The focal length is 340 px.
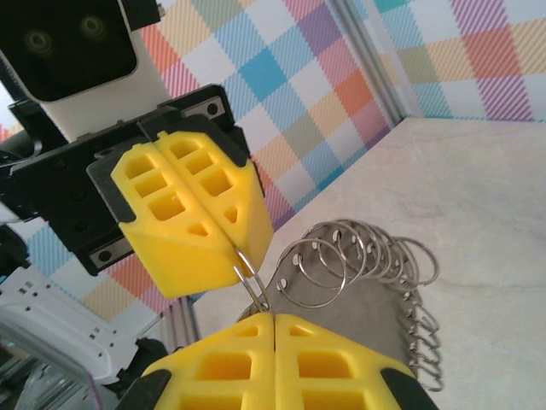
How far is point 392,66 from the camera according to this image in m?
0.797

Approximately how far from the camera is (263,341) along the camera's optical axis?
0.075 metres

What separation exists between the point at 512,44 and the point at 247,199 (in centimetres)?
63.6

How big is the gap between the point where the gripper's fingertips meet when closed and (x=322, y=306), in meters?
0.027

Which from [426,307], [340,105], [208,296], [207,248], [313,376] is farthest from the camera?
[340,105]

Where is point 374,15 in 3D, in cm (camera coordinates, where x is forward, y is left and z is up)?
(73.2, -23.4, 41.9)

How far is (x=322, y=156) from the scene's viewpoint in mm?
872

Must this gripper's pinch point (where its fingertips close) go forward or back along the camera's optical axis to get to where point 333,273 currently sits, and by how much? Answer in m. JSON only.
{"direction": "forward", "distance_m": 0.022}

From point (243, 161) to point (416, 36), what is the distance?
2.355 ft

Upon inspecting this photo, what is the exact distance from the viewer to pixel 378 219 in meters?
0.623

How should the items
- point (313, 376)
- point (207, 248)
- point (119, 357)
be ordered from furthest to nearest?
point (119, 357) > point (207, 248) > point (313, 376)

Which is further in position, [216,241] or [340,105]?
[340,105]

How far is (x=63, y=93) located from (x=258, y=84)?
0.687 m

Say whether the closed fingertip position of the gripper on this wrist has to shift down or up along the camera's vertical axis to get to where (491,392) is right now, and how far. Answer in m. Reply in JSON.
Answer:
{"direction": "down", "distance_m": 0.148}

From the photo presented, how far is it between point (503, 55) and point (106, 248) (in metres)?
0.675

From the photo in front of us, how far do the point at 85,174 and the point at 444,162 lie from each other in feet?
2.101

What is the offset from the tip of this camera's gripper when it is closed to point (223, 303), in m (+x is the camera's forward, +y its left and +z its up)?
(0.622, 0.099, -0.173)

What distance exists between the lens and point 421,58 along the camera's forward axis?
0.708m

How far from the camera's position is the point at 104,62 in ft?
0.412

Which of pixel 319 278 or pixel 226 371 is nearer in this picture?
pixel 226 371

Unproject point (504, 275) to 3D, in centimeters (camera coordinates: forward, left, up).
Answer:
(40.5, -28.7, -8.4)

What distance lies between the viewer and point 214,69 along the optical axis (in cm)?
72.7

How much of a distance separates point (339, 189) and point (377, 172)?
91 mm

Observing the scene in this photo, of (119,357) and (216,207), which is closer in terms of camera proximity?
(216,207)

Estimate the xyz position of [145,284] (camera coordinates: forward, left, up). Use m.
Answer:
(0.805, 0.298, -0.190)

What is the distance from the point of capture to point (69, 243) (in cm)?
15.1

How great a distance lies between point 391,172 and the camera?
708mm
